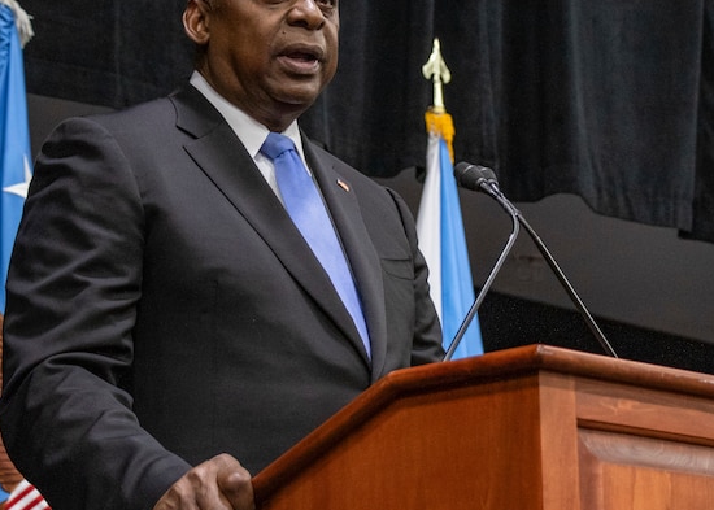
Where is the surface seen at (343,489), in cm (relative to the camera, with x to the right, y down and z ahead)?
(-1, 21, 130)

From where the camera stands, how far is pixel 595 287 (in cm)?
517

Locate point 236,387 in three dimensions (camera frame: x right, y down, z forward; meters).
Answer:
(-0.13, 0.15, 1.62)

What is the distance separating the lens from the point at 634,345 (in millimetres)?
5424

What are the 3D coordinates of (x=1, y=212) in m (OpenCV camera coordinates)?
(-0.71, -0.09, 2.96)

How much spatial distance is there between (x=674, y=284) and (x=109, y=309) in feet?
12.4

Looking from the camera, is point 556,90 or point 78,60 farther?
point 556,90

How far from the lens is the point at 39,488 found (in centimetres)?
152

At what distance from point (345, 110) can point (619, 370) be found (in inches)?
96.3

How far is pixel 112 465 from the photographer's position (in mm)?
1425

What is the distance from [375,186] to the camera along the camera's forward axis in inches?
82.6

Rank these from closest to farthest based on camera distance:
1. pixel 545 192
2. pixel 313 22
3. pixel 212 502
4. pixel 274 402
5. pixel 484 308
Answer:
1. pixel 212 502
2. pixel 274 402
3. pixel 313 22
4. pixel 545 192
5. pixel 484 308

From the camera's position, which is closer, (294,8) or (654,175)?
(294,8)

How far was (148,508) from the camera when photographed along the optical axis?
1.38 meters

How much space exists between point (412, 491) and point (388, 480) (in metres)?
0.03

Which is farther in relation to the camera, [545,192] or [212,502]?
[545,192]

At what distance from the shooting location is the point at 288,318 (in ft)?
5.38

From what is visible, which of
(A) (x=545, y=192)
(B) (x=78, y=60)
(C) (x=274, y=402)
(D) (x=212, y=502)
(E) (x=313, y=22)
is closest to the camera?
(D) (x=212, y=502)

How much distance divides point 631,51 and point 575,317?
1401 mm

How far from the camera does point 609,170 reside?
394 cm

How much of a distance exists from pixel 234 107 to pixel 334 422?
0.73 m

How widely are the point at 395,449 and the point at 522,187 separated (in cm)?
266

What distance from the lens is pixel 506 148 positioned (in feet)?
12.8
